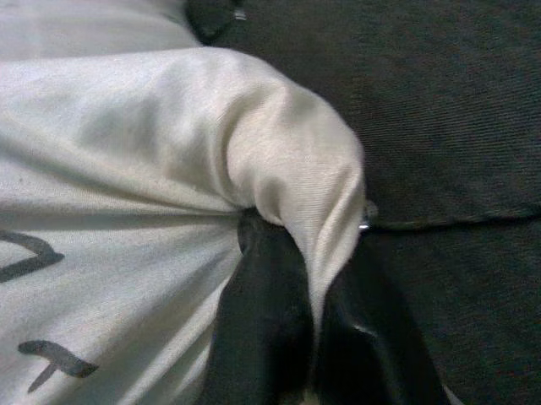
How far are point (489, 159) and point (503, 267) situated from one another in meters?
0.040

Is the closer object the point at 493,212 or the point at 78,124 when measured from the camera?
the point at 78,124

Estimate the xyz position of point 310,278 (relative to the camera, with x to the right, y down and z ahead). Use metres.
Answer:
(0.008, 0.015, 0.063)

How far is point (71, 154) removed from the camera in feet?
0.285

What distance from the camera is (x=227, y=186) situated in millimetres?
88

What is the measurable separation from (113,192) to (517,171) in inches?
5.19

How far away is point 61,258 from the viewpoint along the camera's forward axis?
0.084 m

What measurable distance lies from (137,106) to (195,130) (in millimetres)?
16

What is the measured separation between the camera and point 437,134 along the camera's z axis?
0.145 m

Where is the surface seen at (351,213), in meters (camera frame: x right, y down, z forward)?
(0.015, 0.003, 0.065)

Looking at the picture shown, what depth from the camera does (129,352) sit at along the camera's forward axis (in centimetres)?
8.1

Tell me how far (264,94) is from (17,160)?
6.5 cm

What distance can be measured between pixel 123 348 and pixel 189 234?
0.103 feet

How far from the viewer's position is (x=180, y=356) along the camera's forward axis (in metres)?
0.084

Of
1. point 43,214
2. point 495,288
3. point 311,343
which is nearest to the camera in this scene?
point 311,343

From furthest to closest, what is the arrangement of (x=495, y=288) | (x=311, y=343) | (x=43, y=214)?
(x=495, y=288), (x=43, y=214), (x=311, y=343)

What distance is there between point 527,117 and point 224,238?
11.2 cm

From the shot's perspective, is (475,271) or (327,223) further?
(475,271)

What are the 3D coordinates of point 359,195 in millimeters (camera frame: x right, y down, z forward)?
(17, -1, 66)

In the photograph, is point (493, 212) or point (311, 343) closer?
point (311, 343)

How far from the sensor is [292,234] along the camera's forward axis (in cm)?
6.9

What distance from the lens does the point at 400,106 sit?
16.0 centimetres

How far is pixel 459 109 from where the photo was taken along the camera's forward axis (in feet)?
0.453
